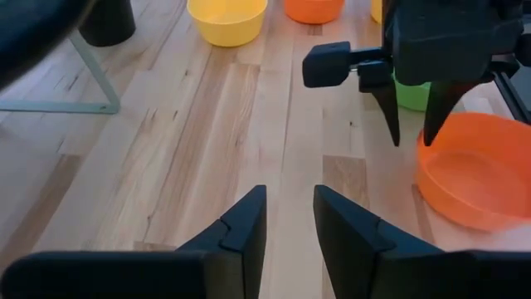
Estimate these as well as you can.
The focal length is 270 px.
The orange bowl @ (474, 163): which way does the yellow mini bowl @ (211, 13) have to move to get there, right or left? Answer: Right
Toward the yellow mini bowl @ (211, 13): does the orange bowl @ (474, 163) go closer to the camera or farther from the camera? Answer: Farther
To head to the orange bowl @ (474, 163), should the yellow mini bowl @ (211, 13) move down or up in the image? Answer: Down
